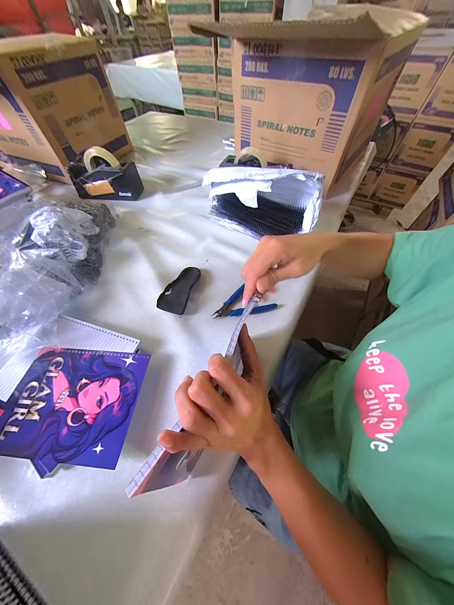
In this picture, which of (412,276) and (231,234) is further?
(231,234)

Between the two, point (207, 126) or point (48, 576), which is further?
point (207, 126)

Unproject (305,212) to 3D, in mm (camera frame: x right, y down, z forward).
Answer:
(188, -216, 473)

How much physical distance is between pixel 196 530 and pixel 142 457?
10.4 cm

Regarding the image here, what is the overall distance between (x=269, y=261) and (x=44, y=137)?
2.658 feet

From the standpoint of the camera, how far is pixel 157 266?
1.519 ft

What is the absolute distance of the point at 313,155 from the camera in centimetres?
52.6

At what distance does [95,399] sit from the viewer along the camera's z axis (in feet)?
0.957

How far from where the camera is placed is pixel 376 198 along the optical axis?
1654 millimetres

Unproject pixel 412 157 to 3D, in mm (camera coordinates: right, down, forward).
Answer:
(1293, -1015, 1371)

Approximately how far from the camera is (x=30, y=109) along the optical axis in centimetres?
52.9

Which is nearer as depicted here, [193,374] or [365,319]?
[193,374]

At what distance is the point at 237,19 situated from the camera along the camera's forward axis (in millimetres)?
1119

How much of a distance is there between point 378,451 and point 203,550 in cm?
96.0

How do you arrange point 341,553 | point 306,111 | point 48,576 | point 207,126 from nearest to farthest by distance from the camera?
1. point 341,553
2. point 48,576
3. point 306,111
4. point 207,126

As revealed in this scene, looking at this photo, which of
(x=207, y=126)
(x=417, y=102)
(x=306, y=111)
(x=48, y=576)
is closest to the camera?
(x=48, y=576)

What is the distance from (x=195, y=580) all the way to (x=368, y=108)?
1.504 metres

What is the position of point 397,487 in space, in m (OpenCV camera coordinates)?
(0.144, 0.155, 0.168)

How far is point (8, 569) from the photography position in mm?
215

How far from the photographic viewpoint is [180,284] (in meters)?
0.412

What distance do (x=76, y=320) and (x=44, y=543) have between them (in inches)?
11.42

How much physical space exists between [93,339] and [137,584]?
0.999 ft

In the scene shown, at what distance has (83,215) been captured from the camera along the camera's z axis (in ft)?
1.487
